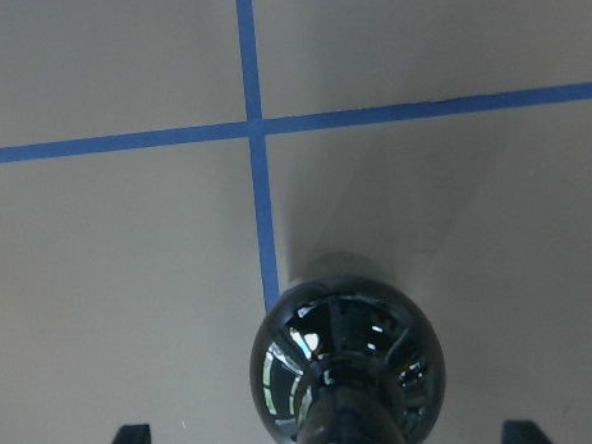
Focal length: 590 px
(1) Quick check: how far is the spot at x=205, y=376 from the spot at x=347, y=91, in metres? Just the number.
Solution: 0.199
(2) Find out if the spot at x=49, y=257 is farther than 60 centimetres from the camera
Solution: No
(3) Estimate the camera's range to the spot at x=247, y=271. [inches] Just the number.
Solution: 14.6
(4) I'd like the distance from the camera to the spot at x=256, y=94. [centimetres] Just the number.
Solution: 36.7
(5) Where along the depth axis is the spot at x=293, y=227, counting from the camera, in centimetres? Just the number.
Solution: 36.8
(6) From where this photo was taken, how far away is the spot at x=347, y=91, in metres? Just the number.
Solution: 0.363
